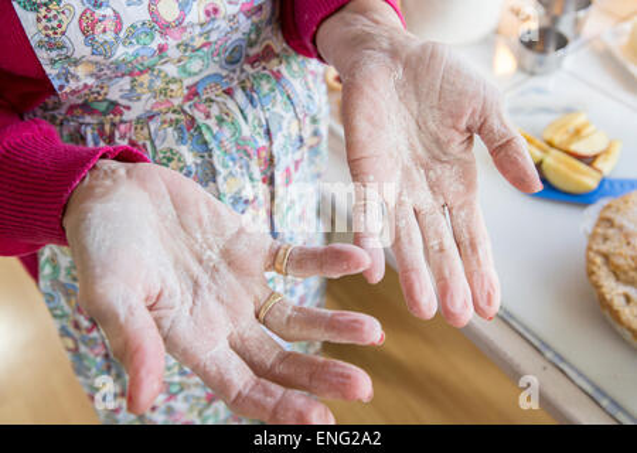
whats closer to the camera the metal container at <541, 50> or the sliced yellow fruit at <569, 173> the sliced yellow fruit
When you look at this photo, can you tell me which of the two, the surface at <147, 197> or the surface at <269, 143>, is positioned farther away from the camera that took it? the surface at <269, 143>
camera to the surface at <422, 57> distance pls 71.7 centimeters
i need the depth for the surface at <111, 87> 69.1 centimeters
